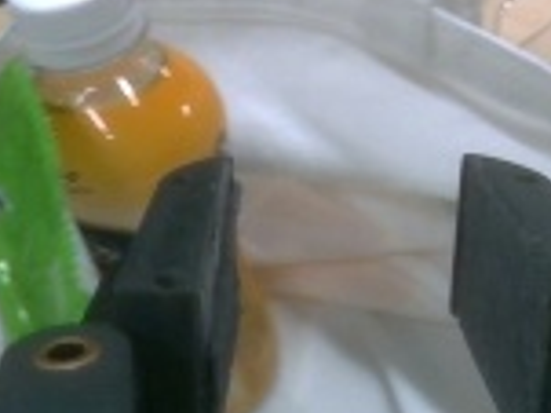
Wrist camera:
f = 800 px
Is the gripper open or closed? It is open
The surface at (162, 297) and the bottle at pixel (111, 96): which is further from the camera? The bottle at pixel (111, 96)
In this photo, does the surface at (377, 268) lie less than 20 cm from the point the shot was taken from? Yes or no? No
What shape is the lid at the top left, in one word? Round
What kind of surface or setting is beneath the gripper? A whitish, wrinkled surface
